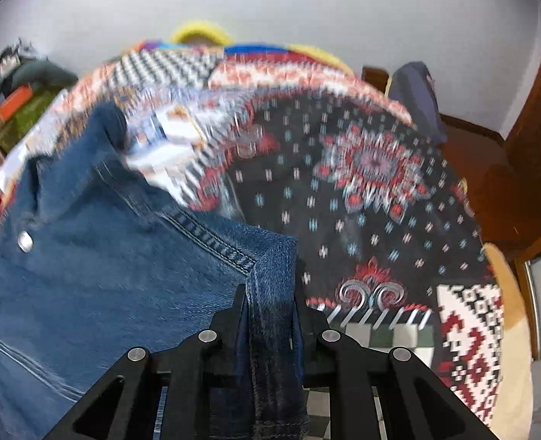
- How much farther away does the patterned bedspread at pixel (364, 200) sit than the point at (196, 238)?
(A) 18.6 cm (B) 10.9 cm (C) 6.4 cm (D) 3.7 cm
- (D) 3.7 cm
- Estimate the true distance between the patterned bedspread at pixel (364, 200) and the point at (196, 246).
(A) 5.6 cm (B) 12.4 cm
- (B) 12.4 cm
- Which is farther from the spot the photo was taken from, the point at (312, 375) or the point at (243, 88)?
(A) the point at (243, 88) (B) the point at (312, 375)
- (A) the point at (243, 88)
